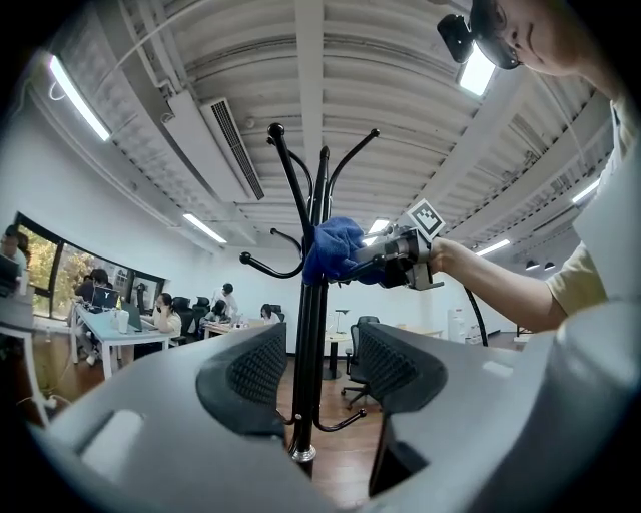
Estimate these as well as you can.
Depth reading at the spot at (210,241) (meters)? 3.37 m.
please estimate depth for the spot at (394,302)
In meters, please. 3.31 m.
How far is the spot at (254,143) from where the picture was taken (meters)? 1.48 m.
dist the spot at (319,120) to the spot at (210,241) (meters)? 3.74 m.
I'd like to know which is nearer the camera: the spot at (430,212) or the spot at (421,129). The spot at (430,212).
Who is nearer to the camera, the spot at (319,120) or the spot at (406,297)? The spot at (319,120).
